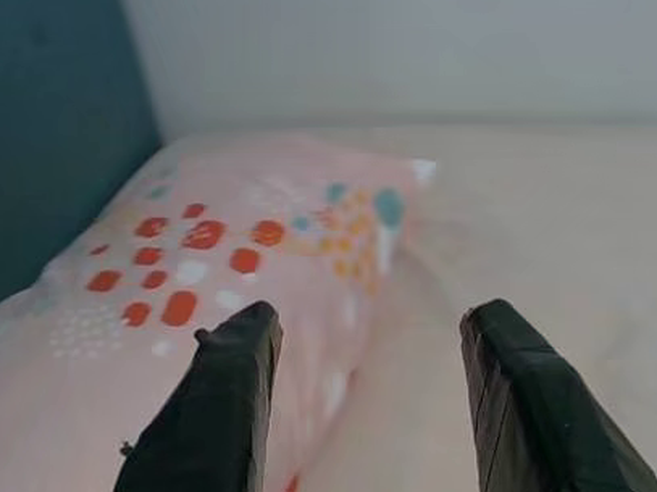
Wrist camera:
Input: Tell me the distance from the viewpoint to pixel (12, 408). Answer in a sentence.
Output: I'd estimate 42.2 centimetres.
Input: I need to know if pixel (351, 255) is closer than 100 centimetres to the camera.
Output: Yes.
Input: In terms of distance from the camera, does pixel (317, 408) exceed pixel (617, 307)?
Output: No.
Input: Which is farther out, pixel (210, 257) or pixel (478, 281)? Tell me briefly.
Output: pixel (478, 281)
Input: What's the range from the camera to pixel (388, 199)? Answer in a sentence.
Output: It's 66.1 centimetres away.
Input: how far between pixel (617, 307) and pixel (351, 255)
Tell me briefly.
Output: approx 27.0 centimetres
